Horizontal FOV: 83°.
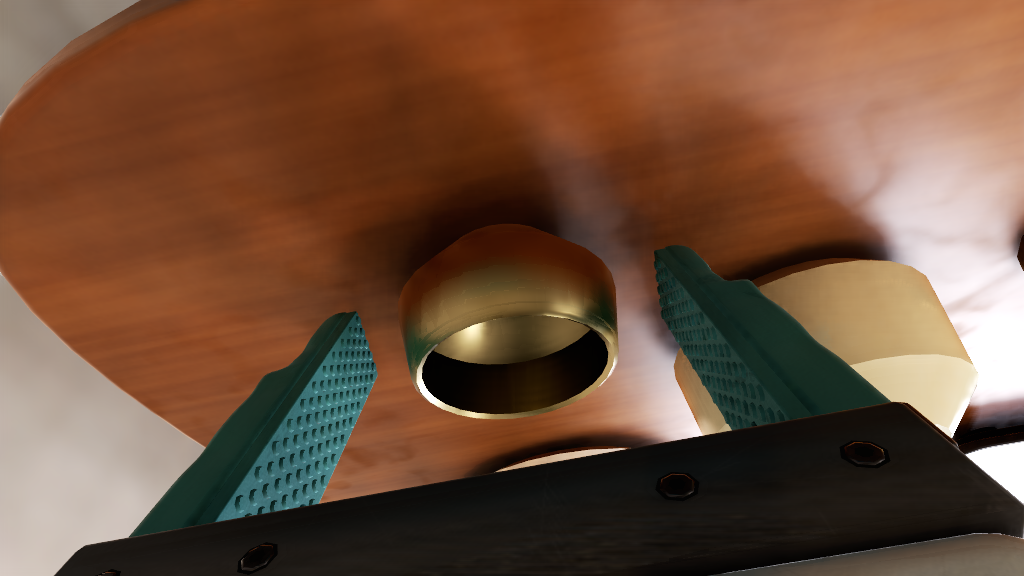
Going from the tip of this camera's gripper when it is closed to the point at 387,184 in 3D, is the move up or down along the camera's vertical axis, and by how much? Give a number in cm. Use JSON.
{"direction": "up", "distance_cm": 3.7}

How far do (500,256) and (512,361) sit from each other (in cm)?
6.3

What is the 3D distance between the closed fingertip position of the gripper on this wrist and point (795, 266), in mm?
105

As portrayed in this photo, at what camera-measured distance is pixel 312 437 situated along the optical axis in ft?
0.452

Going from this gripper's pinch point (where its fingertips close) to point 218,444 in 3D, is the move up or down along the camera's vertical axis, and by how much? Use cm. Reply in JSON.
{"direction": "down", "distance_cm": 2.4}

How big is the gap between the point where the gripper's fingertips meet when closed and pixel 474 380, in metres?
0.028

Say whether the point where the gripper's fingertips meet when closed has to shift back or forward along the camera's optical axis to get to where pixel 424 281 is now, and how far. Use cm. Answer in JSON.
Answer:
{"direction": "back", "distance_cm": 2.8}

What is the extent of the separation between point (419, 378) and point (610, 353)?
0.180 ft

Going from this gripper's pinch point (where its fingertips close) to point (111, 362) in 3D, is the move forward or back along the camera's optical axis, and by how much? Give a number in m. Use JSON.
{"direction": "forward", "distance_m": 0.024}

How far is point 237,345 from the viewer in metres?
0.210

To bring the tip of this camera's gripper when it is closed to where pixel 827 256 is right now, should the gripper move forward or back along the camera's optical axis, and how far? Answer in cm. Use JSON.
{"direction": "forward", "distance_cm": 2.2}

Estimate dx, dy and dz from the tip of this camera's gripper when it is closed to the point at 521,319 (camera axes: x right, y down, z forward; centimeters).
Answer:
(0.4, 0.3, 1.8)

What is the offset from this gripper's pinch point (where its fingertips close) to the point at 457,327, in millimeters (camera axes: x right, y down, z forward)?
(-13, 1, -39)

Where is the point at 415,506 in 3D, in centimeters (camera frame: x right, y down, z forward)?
(-1.2, 2.7, 7.2)

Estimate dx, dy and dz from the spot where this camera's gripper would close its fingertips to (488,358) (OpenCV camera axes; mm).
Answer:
(-8, 16, 18)

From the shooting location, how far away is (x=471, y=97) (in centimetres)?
14.1

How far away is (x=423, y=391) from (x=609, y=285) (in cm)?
6.2

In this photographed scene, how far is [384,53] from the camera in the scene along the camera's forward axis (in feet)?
0.427

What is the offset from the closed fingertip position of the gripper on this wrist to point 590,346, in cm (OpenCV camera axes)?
(2.6, 1.1, 0.3)

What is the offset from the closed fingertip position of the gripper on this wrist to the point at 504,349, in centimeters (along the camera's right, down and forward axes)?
(-0.2, 1.3, 1.9)
